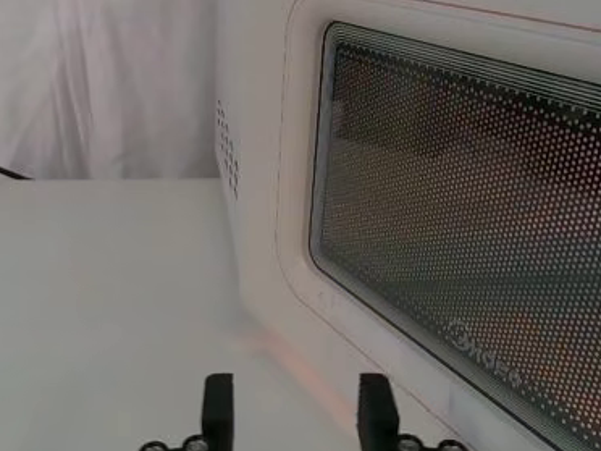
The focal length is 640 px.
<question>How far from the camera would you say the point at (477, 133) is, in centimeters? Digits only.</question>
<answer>22</answer>
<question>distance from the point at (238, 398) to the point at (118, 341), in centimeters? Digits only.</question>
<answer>9</answer>
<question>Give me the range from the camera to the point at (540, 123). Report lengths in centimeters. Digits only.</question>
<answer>20</answer>
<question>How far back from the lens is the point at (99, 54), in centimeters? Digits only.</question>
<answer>63</answer>
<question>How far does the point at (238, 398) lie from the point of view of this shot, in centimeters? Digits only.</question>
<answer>35</answer>
